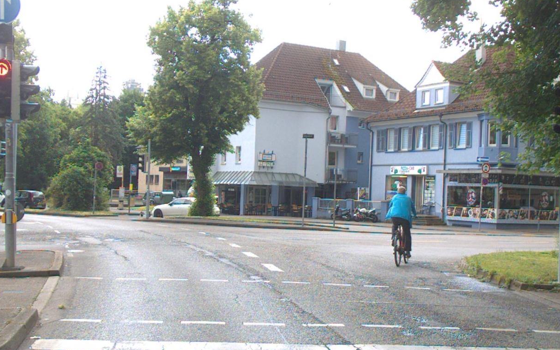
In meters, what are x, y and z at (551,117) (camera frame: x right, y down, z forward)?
(6.43, -1.29, 17.73)

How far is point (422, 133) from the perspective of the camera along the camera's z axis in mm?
53045

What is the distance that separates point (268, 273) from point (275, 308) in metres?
4.08

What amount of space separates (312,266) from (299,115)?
4552 centimetres

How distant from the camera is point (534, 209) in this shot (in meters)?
47.7

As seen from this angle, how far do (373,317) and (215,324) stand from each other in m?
2.15

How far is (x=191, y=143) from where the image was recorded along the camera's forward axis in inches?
1604

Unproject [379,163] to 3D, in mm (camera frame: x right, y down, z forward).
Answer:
(7567, -794, 56931)

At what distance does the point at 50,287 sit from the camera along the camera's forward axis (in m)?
10.9

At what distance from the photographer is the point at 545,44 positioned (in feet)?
63.8

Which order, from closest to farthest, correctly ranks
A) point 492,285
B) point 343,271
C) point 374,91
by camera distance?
point 492,285
point 343,271
point 374,91

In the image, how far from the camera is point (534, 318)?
9.80m

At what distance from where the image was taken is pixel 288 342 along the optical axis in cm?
757

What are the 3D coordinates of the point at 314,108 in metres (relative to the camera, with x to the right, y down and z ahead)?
(2.78, -5.18, 60.86)

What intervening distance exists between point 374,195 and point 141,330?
50.0 metres

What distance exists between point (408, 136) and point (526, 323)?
4549 centimetres

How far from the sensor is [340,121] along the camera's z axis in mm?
63213

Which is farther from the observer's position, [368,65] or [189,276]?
[368,65]

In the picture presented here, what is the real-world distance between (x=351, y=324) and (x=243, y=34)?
29940 mm

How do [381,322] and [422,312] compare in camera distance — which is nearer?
[381,322]

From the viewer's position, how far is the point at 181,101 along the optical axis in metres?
41.6

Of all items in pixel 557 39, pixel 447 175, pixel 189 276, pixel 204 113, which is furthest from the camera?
pixel 447 175

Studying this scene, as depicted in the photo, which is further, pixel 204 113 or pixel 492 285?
pixel 204 113
